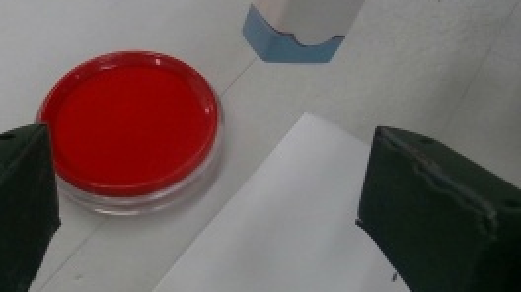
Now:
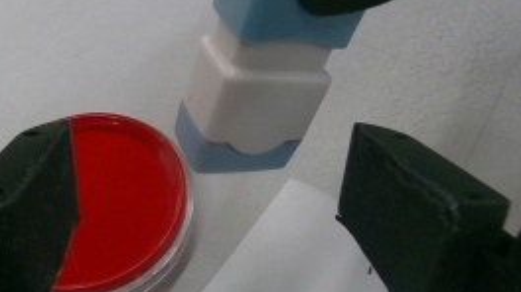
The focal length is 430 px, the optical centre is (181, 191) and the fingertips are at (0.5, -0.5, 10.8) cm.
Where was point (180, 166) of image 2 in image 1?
[211, 92]
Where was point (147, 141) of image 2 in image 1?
[177, 73]
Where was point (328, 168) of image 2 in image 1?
[339, 106]
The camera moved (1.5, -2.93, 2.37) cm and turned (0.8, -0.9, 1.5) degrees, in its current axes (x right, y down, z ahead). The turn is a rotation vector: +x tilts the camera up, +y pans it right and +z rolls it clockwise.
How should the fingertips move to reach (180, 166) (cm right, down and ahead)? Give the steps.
Match in image 1: (211, 92)
Lens distortion: small
With the camera's turn undone = (211, 92) rotated by (-0.8, 0.9, -1.5) degrees = (215, 97)
Parallax in y = 97 - 166 = -69 px
Pixels from centre = 97 - 191 = -94 px
Depth = (focal length × move down - pixels from centre × move ahead) / parallax = (430 × (-2.93) - (-94) × 2.37) / (-69) = (-1259.9 - (-222.78)) / (-69) = -1037.12 / (-69) = 15.0 cm
Right of the camera = (x - centre x) × depth / focal length = (180 - 181) × 15.0 / 430 = 0.0 cm
Down from the camera = (y - centre y) × depth / focal length = (166 - 191) × 15.0 / 430 = -0.9 cm
Offset = (right, down, depth) - fingertips = (0.0, -0.9, 15.0) - (0.5, -0.5, 10.8) = (-0.5, -0.4, 4.2) cm
Between the fingers? no
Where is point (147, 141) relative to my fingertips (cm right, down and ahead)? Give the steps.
Match in image 1: (177, 73)
Lens distortion: small
With the camera's turn undone = (177, 73) rotated by (-0.8, 0.9, -1.5) degrees = (181, 79)
Parallax in y = 79 - 141 = -62 px
Pixels from centre = 79 - 191 = -112 px
Depth = (focal length × move down - pixels from centre × move ahead) / parallax = (430 × (-2.93) - (-112) × 2.37) / (-62) = (-1259.9 - (-265.44)) / (-62) = -994.46 / (-62) = 16.0 cm
Right of the camera = (x - centre x) × depth / focal length = (147 - 181) × 16.0 / 430 = -1.3 cm
Down from the camera = (y - centre y) × depth / focal length = (141 - 191) × 16.0 / 430 = -1.9 cm
Offset = (right, down, depth) - fingertips = (-1.3, -1.9, 16.0) - (0.5, -0.5, 10.8) = (-1.8, -1.4, 5.2) cm
Between the fingers? no
